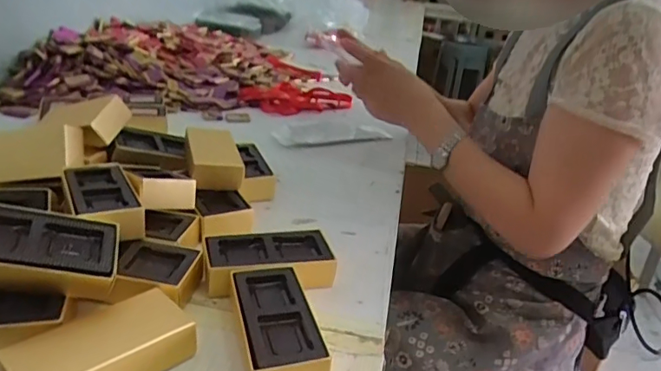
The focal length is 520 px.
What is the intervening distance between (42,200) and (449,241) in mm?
548

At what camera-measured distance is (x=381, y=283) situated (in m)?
0.496

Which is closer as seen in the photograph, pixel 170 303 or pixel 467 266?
pixel 170 303

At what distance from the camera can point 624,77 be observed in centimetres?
51.8

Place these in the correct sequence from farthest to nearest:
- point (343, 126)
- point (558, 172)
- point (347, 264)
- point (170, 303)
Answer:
point (343, 126) > point (558, 172) > point (347, 264) > point (170, 303)

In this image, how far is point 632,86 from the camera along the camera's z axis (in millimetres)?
520

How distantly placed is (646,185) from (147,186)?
0.610m

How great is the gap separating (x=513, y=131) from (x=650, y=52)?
0.179 metres

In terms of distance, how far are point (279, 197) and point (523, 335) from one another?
1.215 feet

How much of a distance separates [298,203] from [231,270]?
19.4cm

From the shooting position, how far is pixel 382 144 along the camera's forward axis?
88.4 cm

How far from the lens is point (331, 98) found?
102.3cm

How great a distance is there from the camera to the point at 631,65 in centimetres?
51.9

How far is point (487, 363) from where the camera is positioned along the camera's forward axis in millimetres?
675

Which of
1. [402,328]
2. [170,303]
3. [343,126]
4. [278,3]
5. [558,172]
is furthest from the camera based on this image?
[278,3]

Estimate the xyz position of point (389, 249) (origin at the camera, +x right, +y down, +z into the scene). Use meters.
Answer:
(0.063, 0.068, 0.549)

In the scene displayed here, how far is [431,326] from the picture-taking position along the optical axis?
0.720 m

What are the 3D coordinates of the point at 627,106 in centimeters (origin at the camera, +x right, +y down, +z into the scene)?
(30.2, -8.1, 52.5)

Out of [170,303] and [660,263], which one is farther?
[660,263]

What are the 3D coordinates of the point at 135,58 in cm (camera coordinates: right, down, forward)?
(-38.3, -25.0, 101.6)

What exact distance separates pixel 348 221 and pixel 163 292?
249 mm

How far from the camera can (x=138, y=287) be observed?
0.412 meters

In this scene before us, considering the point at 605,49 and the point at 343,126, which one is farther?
the point at 343,126
